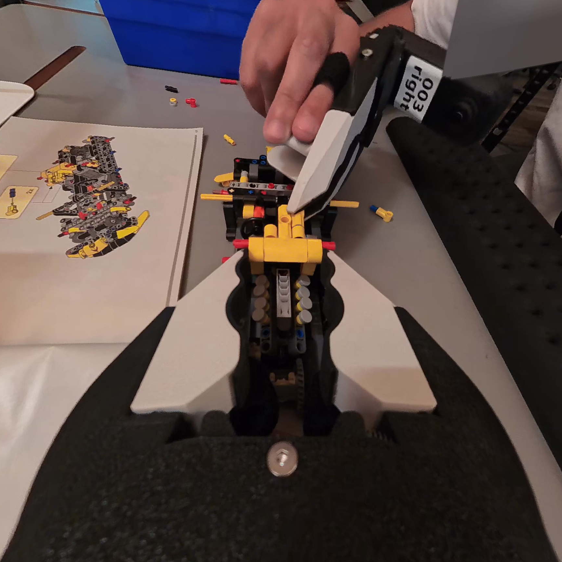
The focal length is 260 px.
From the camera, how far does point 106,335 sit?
167 millimetres

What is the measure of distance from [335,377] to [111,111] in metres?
0.394

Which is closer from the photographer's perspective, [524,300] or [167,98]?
[524,300]

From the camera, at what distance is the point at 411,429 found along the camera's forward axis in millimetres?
58

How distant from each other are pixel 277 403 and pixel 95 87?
1.448ft

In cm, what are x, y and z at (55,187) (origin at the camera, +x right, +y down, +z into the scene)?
(-19.6, -8.1, 23.3)

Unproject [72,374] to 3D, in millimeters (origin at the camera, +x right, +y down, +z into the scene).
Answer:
(-107, 48, 139)

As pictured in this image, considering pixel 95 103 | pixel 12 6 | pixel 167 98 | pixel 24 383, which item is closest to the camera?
pixel 24 383

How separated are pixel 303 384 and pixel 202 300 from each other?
76 millimetres

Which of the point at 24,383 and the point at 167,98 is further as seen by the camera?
the point at 167,98

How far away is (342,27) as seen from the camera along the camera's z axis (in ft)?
0.560

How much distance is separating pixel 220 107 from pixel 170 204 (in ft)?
0.654

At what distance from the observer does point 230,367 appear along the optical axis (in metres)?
0.072

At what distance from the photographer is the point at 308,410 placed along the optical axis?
0.140m

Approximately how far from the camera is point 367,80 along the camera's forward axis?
0.147 m

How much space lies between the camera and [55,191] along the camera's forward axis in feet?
0.756

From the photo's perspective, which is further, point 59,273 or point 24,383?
point 59,273

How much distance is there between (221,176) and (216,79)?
0.246 metres

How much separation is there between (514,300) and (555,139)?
205 millimetres

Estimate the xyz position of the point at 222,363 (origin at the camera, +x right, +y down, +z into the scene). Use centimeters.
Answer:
(-1.6, 2.3, 7.3)

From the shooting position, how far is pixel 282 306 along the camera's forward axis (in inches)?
5.47

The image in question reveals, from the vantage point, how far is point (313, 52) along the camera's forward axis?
0.150 m

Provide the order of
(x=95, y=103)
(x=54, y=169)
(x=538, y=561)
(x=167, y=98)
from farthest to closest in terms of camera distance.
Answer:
(x=167, y=98)
(x=95, y=103)
(x=54, y=169)
(x=538, y=561)
